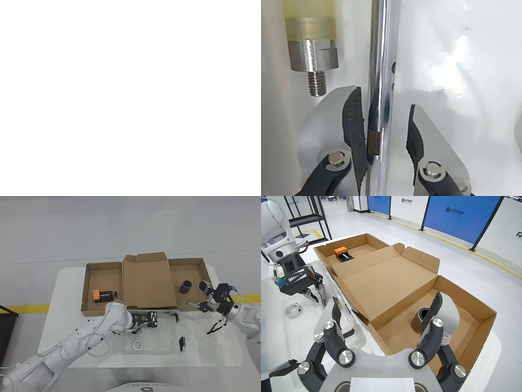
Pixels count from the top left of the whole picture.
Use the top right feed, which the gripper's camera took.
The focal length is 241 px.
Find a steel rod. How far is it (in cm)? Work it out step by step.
Pixel: (384, 33)
Opposite edges: (368, 87), (393, 88)
Apparent span = sqrt((393 - 368)**2 + (88 - 87)**2) = 25 px
Actual span ~ 1.3 cm
Distance = focal length * actual span / apparent span = 241 * 1.3 / 25 = 12.5 cm
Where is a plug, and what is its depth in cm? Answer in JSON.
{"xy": [307, 18], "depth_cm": 10.7}
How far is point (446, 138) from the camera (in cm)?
13.9
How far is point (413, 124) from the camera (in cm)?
11.5
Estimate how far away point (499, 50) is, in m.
0.119
